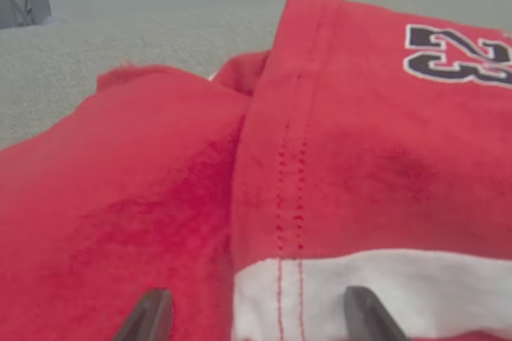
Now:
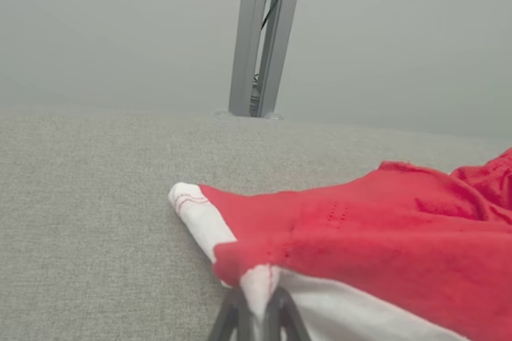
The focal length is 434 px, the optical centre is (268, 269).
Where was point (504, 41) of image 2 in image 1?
out of view
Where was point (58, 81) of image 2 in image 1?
out of view
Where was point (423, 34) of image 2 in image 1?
out of view
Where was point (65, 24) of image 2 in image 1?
out of view
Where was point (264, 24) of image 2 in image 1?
out of view
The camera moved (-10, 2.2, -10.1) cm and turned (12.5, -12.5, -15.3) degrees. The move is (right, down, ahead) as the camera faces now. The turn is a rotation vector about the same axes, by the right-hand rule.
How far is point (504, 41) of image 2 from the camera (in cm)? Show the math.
Match in image 1: out of view, so can't triangulate
Estimated depth ≈ 61.9 cm
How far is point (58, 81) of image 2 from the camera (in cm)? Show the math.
Match in image 1: out of view, so can't triangulate
Estimated depth ≈ 56.1 cm
